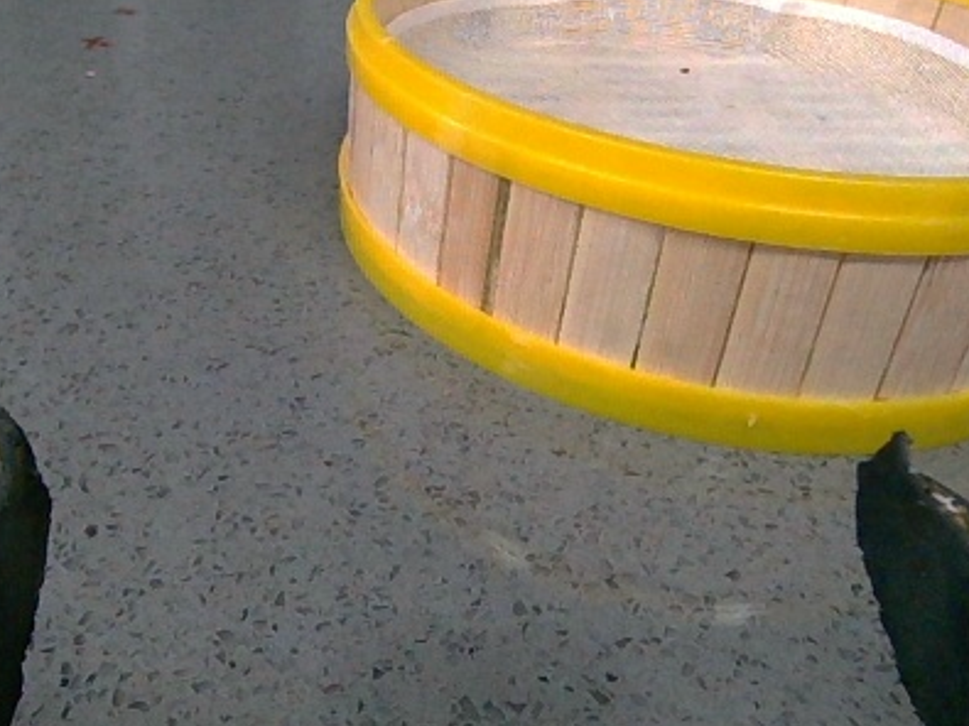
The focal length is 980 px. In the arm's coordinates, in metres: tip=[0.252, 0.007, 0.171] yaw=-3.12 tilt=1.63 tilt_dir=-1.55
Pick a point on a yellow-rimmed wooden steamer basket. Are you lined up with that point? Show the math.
Yellow-rimmed wooden steamer basket: at (683, 293)
Going straight down, the gripper lands: below the image
Gap right in the image ≈ 0.063 m
Gap up in the image ≈ 0.105 m
Image right, in the arm's axes = (cos(yaw), sin(yaw)) = (cos(-3.12), sin(-3.12)) = (-1.000, -0.022)
Image up, in the arm's axes = (-sin(yaw), cos(yaw)) = (0.022, -1.000)
Move = gap right × image right + gap up × image up = 0.063 × (-1.000, -0.022) + 0.105 × (0.022, -1.000) = (-0.061, -0.106) m
Goal = tip + move = (0.252, 0.007) + (-0.061, -0.106) = (0.191, -0.099) m
Distance to move = √((-0.061)² + (-0.106)²) = 0.122 m
Lined up (within 0.02 m)? 0.122 ≥ 0.02, so no
